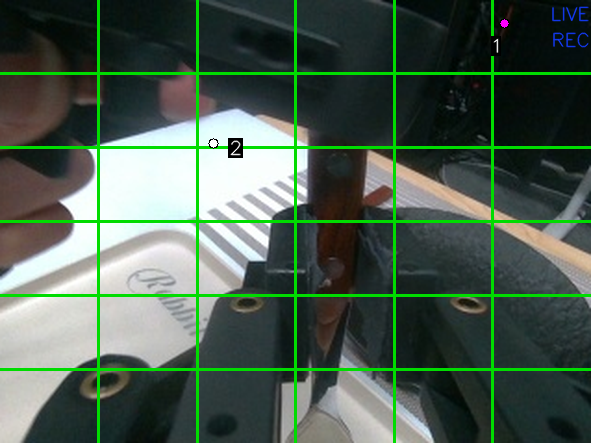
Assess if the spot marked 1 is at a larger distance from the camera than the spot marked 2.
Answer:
yes
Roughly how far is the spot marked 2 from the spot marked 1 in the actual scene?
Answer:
70.1 inches or so.
